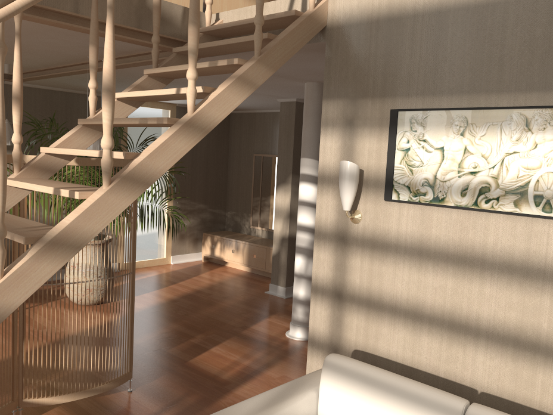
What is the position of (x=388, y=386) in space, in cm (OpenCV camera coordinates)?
(51, 81, 239)

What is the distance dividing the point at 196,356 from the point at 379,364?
2.01 meters

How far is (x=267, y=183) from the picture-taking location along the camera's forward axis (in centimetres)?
809

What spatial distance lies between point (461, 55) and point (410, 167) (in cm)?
60

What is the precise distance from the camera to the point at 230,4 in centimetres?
522

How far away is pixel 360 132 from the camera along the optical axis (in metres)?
2.96

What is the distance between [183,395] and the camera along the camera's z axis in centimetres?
374

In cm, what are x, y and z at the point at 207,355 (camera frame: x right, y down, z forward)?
(-59, 126, 451)

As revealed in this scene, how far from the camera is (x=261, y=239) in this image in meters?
7.90

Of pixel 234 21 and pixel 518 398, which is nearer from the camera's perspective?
pixel 518 398

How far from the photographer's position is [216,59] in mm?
3904

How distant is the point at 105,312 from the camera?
554 cm

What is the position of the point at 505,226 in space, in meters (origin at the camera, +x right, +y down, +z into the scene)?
(1.06, 0.09, 2.44)

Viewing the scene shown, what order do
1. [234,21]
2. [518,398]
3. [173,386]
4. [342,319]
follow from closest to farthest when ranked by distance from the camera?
[518,398]
[342,319]
[234,21]
[173,386]

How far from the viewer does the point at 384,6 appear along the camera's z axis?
2.83 metres

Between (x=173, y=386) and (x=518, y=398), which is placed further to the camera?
(x=173, y=386)

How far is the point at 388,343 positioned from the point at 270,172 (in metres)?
5.34

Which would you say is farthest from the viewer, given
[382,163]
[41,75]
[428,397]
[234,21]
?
[41,75]

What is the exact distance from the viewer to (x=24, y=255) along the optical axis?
2.01 metres

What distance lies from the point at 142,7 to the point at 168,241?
4992mm

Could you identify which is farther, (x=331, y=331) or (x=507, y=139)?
(x=331, y=331)

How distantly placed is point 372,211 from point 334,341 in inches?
32.3

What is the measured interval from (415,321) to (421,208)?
592mm
